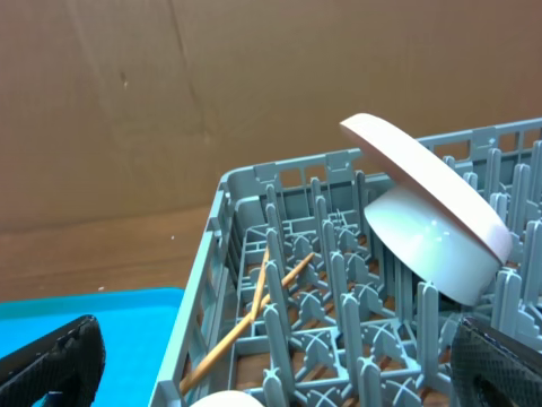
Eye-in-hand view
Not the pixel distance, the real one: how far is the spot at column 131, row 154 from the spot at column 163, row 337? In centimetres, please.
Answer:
Around 35.1 cm, point to point.
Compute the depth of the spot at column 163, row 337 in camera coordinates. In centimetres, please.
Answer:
About 36.4 cm from the camera.
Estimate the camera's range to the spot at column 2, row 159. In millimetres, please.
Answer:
The camera is 628 mm from the spot at column 2, row 159.
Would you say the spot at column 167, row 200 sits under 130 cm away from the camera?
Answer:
Yes
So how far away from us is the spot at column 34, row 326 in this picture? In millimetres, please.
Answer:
It's roughly 416 mm from the lens.
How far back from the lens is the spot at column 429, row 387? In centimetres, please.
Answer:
Approximately 26.1 cm.
